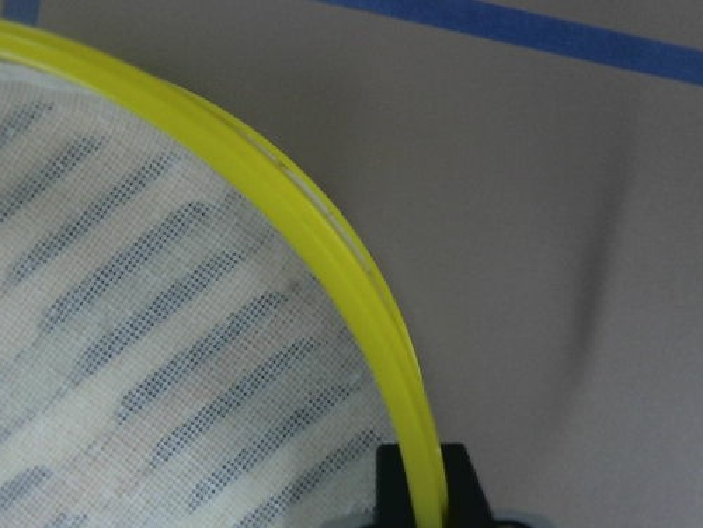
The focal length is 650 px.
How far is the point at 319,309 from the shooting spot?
15.6 centimetres

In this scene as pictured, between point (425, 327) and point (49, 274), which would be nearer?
point (49, 274)

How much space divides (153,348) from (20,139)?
0.191ft

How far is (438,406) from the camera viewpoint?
190 millimetres

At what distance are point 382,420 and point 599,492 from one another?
0.080m

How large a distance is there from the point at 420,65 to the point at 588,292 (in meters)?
0.082

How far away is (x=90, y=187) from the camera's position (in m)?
0.156

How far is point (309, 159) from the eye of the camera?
18.5 cm

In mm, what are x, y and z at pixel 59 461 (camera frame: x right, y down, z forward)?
(-72, 49, 165)

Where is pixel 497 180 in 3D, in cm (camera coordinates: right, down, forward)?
(4.2, -2.4, 18.4)

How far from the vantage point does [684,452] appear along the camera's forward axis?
0.190m

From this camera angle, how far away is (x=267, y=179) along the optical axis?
11.9 cm

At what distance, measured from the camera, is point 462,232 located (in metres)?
0.186

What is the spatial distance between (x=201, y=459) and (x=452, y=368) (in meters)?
0.073

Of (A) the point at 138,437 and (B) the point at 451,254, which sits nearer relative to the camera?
(A) the point at 138,437

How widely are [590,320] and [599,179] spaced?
0.136ft

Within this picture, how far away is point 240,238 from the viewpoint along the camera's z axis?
15.6 centimetres

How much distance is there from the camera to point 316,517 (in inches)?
6.36

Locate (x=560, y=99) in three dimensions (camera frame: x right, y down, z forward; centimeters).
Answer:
(6.0, -4.7, 18.2)

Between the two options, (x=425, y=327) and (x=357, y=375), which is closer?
(x=357, y=375)

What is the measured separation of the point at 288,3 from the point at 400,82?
38 mm
